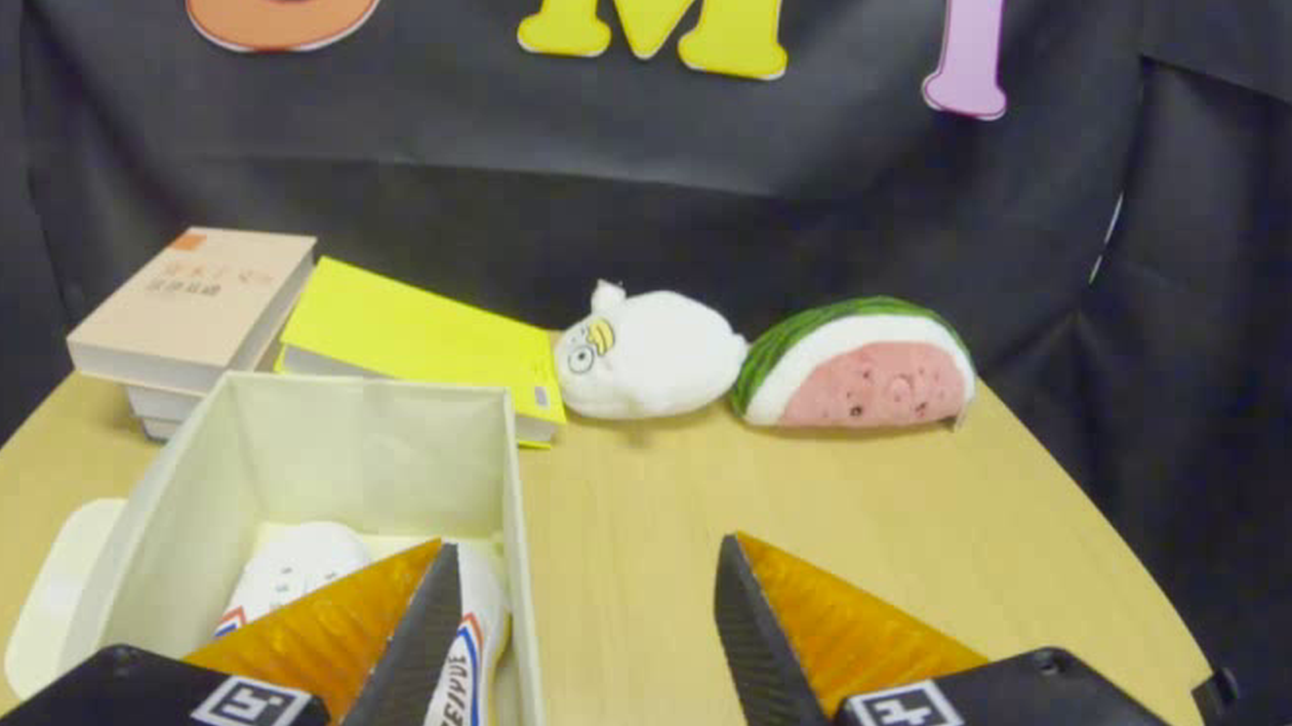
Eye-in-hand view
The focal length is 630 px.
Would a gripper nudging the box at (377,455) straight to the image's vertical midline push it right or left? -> Right.
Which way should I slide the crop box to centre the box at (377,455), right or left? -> Left.
